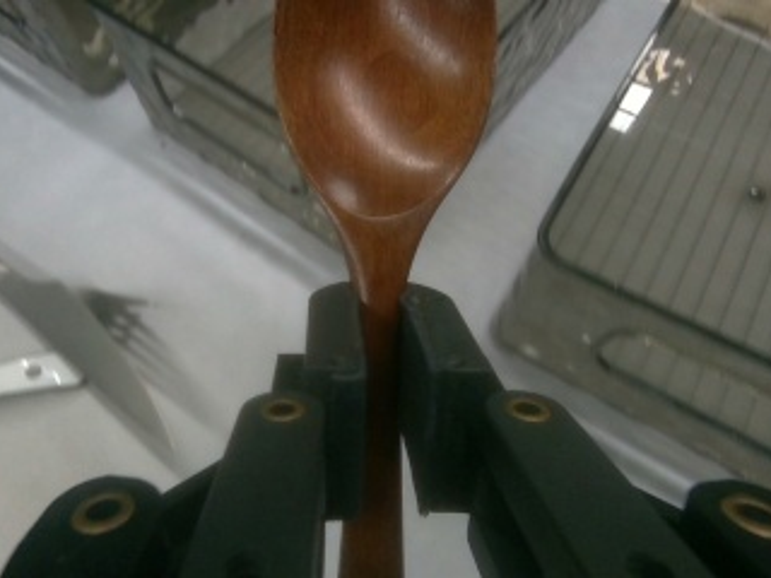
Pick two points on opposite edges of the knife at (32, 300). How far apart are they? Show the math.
True span ≈ 1.9 cm
Edge pixels: (19, 315), (50, 282)
Span in the image = √((50 − 19)² + (315 − 282)²) = 45 px
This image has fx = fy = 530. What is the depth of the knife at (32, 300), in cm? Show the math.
Distance from the camera = focal length × true span ÷ span in the image = 530 × 1.9 ÷ 45 = 22.4 cm
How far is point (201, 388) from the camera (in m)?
0.219
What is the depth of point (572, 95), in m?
0.272
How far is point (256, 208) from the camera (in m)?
0.254
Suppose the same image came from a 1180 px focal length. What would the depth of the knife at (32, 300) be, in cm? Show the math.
Distance from the camera = focal length × true span ÷ span in the image = 1180 × 1.9 ÷ 45 = 49.8 cm
